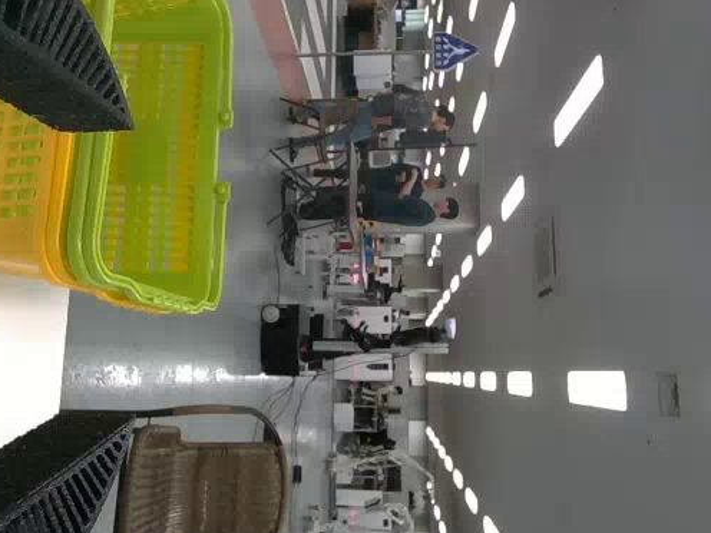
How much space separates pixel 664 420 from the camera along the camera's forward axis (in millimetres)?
3415

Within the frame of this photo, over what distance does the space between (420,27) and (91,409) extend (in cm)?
797.5

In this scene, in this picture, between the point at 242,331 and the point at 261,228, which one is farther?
the point at 261,228

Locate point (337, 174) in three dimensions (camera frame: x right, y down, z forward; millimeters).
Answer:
(-199, -1001, 6124)

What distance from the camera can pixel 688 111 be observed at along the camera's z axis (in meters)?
3.199

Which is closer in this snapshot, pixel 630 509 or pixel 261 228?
pixel 630 509

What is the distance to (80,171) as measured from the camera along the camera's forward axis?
0.365m

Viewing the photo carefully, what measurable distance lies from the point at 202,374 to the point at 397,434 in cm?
567.8

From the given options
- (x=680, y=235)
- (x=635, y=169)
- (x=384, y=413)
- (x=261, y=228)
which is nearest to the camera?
(x=680, y=235)

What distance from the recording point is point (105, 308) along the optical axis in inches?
83.65

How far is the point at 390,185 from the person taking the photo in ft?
19.464

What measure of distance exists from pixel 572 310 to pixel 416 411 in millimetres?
4141

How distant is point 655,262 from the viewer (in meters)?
3.563

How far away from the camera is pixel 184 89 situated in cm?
62.6

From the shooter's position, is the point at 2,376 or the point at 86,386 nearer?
the point at 2,376

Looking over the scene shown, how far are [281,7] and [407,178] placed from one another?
207.3 cm

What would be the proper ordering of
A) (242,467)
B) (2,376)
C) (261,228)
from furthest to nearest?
(261,228)
(242,467)
(2,376)

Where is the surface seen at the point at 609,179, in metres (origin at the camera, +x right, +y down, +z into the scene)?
(1.879, -0.644, 4.251)

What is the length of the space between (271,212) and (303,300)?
178.8cm

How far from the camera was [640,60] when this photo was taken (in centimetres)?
379.1

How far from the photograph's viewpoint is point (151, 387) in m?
2.525

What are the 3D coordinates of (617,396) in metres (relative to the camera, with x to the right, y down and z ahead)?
(1.844, 0.920, 4.045)

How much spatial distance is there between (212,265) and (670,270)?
3.431 metres
